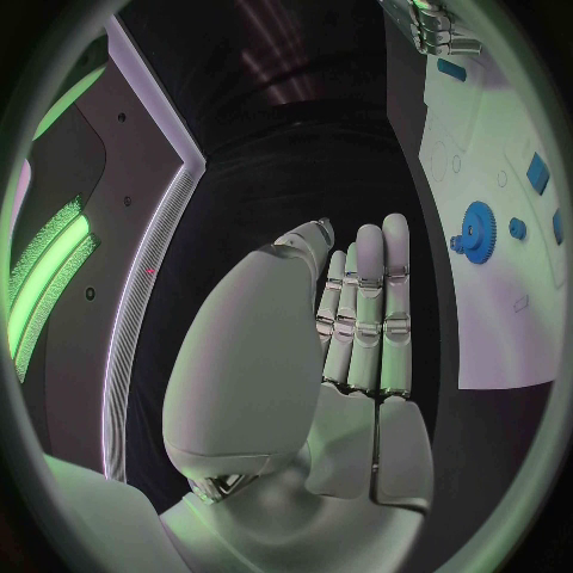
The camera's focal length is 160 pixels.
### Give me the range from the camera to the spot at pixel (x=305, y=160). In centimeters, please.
~85.1 cm

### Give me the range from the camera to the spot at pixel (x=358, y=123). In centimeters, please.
~81.0 cm

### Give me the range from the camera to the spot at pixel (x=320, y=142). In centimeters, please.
~85.3 cm

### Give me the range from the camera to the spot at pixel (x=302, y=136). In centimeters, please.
~91.4 cm

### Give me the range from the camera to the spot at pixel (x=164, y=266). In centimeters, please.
~103.6 cm

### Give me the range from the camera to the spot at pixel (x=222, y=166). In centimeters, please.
~112.3 cm

